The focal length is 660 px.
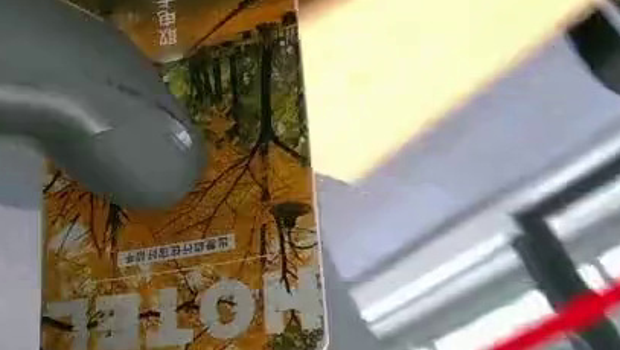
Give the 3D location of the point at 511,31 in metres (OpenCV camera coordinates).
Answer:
(0.151, -0.109, 0.560)

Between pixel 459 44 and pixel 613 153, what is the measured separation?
2918 mm

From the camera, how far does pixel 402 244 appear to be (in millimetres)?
3292

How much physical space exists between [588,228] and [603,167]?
1.099 feet

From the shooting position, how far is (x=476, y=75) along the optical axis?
59.3 centimetres

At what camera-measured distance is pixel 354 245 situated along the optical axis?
305.7 cm

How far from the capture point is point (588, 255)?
3.40 meters

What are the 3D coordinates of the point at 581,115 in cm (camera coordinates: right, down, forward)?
(104.1, -22.4, 285.3)

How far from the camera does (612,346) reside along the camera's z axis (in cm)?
312.2

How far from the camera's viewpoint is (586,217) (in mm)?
3391

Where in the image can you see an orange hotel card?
(237, 210)

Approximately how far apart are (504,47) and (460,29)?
6.8cm

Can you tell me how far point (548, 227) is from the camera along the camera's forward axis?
11.164 feet

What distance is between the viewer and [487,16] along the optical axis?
0.53 m

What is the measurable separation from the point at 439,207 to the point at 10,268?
188.2 cm
